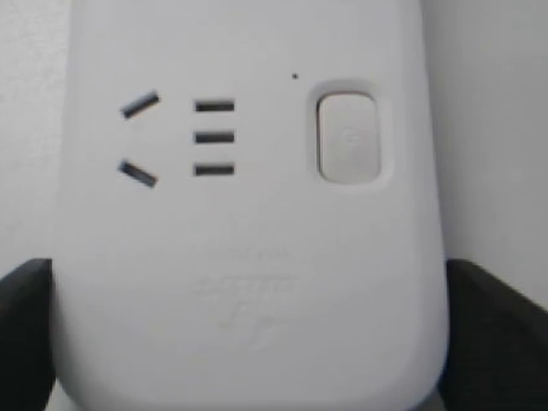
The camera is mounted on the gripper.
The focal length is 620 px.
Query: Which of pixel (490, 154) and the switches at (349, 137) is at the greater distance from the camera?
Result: pixel (490, 154)
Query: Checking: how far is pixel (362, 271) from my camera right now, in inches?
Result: 4.1in
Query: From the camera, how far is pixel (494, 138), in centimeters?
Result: 14.8cm
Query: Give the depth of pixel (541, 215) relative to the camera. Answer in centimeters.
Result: 14.4cm
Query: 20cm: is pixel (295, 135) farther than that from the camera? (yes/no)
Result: no
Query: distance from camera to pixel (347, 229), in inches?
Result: 4.2in
